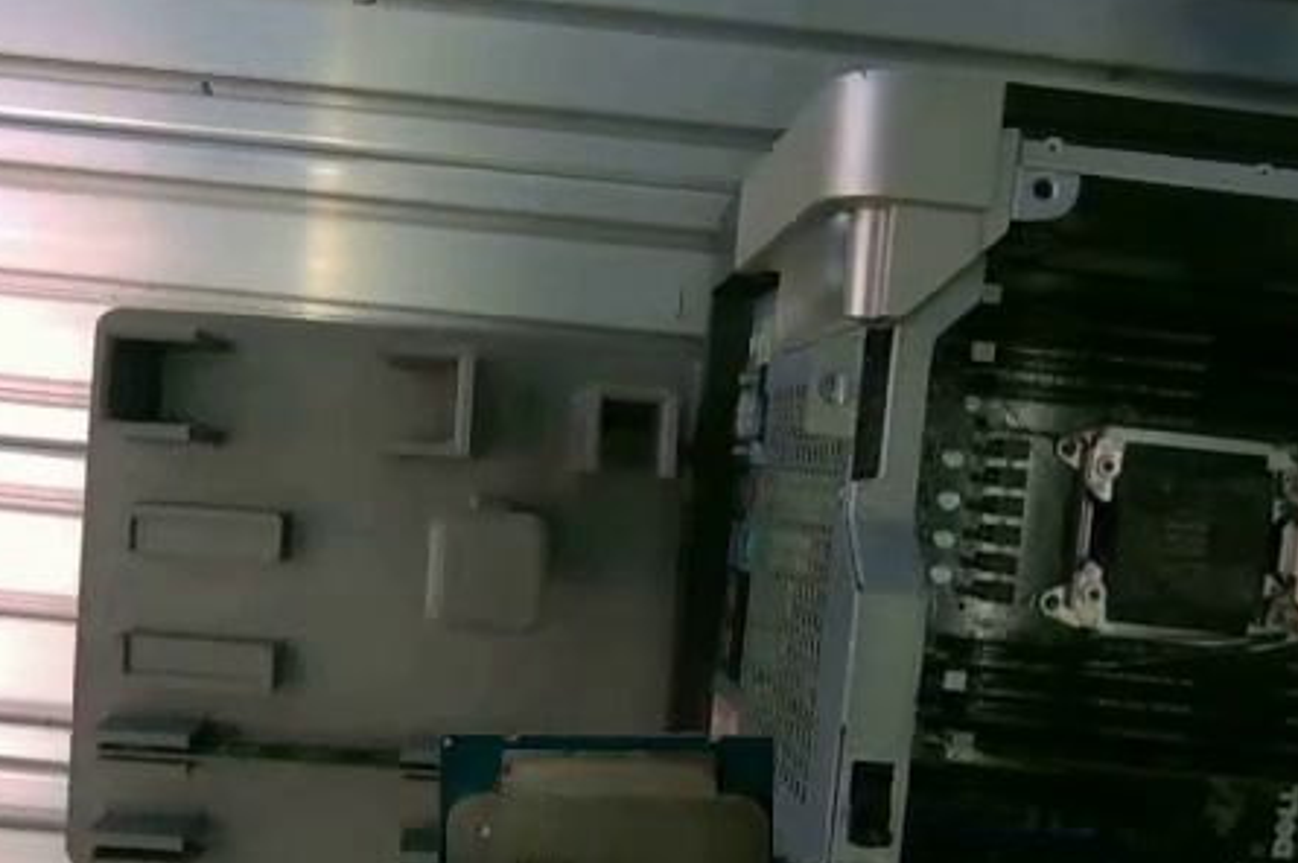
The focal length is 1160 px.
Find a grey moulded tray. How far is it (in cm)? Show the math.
Location: (374, 540)
Edges: (83, 589), (671, 620)
Size in pixels = sqrt((671 - 83)^2 + (620 - 589)^2) = 589 px
Physical size ≈ 21.5 cm
Distance = focal length * physical size / size in pixels = 1160 * 21.5 / 589 = 42.3 cm
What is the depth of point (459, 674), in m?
0.425
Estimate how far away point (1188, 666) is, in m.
0.417
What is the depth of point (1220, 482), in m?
0.415
